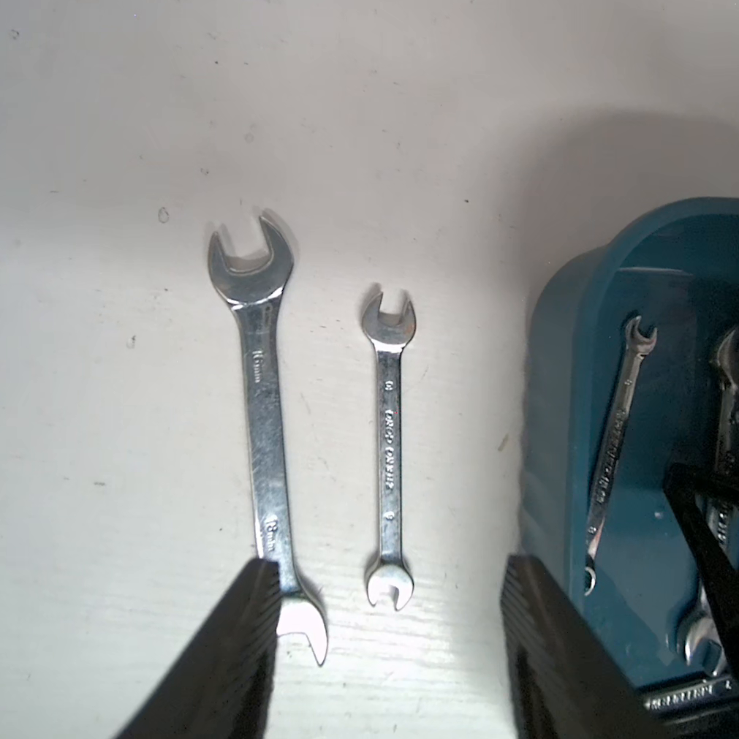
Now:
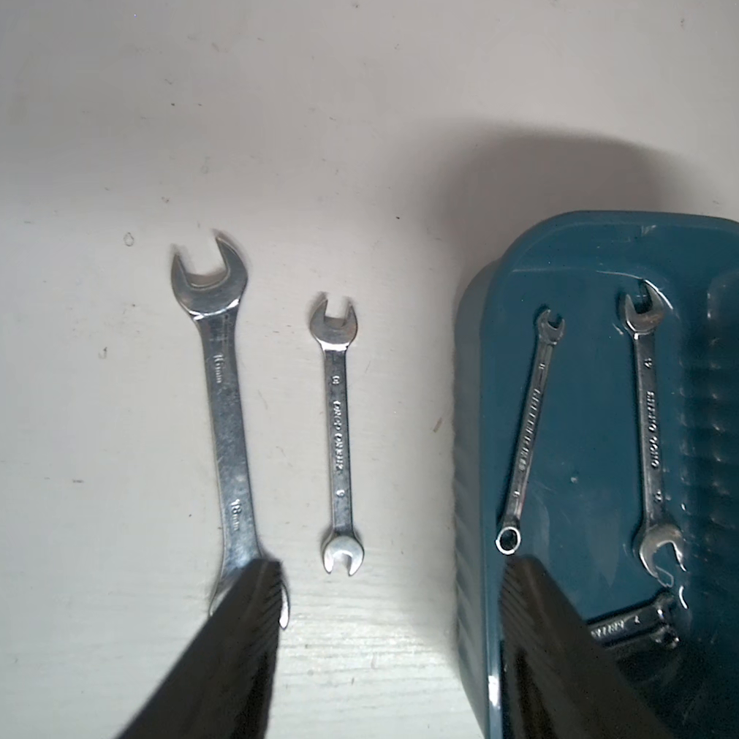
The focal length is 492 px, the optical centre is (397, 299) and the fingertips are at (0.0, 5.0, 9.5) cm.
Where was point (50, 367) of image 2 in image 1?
[72, 355]
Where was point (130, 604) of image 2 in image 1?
[152, 623]
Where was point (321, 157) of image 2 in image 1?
[382, 128]
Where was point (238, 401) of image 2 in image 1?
[278, 404]
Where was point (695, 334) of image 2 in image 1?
out of view
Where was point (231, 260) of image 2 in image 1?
[275, 243]
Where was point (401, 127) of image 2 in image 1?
[476, 98]
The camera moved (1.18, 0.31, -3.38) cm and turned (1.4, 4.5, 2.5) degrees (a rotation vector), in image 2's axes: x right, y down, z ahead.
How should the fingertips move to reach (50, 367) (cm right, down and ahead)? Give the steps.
In image 1: (72, 355)
Lens distortion: small
With the camera's turn undone = (72, 355) rotated by (-1.4, -4.5, -2.5) degrees = (15, 387)
Disparity in x = 15 - 50 = -35 px
Pixels from centre = 15 - 397 = -382 px
Depth = (focal length * move right - pixels from centre * move ahead) / disparity = (492 * 1.18 - (-382) * (-3.38)) / (-35) = (580.56 - 1291.16) / (-35) = -710.6 / (-35) = 20.3 cm
Right of the camera ≈ -14.4 cm
Down from the camera ≈ 2.6 cm
Offset = (right, down, depth) - fingertips = (-14.4, 2.6, 20.3) - (0.0, 5.0, 9.5) = (-14.4, -2.4, 10.8) cm
Between the fingers? no
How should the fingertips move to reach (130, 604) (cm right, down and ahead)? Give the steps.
In image 1: (152, 623)
Lens distortion: small
With the camera's turn undone = (152, 623) rotated by (-1.4, -4.5, -2.5) degrees = (113, 667)
Disparity in y = 667 - 604 = 63 px
Pixels from centre = 667 - 299 = 368 px
Depth = (focal length * move down - pixels from centre * move ahead) / disparity = (492 * 0.31 - 368 * (-3.38)) / 63 = (152.52 - (-1243.84)) / 63 = 1396.36 / 63 = 22.2 cm
Right of the camera ≈ -12.1 cm
Down from the camera ≈ 13.0 cm
Offset = (right, down, depth) - fingertips = (-12.1, 13.0, 22.2) - (0.0, 5.0, 9.5) = (-12.1, 8.0, 12.7) cm
Between the fingers? no
